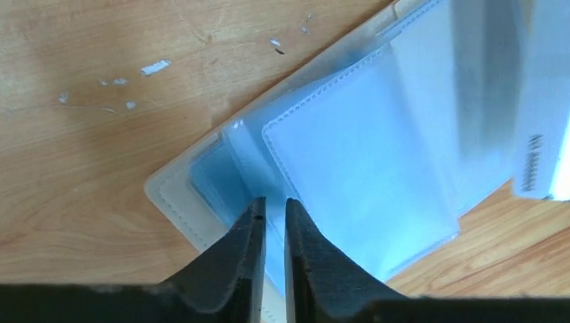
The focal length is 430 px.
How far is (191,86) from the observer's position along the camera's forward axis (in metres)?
0.131

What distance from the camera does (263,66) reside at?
5.42 inches

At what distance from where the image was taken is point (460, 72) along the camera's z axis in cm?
16.5

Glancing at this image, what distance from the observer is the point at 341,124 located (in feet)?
0.497

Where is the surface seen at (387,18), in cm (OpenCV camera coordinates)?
(3.5, -4.9, 14.6)

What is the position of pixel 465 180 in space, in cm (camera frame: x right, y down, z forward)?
(8.0, 0.9, 19.3)

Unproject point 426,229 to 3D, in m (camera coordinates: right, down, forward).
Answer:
(0.063, 0.031, 0.194)

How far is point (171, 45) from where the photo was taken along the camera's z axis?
4.89 inches

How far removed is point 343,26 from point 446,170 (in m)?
0.081

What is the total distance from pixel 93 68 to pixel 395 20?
0.098 meters

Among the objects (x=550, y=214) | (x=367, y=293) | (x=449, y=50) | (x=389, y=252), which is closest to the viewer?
(x=367, y=293)

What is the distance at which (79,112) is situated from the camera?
121mm

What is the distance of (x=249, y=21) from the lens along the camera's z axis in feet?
0.428

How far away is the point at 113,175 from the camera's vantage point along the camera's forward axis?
0.432ft

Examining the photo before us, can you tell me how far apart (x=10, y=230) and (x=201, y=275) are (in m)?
0.079

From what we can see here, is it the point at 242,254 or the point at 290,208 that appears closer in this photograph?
the point at 242,254

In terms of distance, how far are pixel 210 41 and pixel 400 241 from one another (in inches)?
4.65

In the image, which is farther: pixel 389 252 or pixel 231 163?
pixel 389 252

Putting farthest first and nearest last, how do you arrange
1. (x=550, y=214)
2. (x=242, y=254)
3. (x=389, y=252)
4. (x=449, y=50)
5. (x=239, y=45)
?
(x=550, y=214) > (x=389, y=252) > (x=449, y=50) > (x=239, y=45) > (x=242, y=254)

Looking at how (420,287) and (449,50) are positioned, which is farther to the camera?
(420,287)

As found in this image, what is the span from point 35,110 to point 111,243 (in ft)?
0.160

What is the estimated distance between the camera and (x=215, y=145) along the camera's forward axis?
139 millimetres

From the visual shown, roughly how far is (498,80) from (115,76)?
14.7 cm
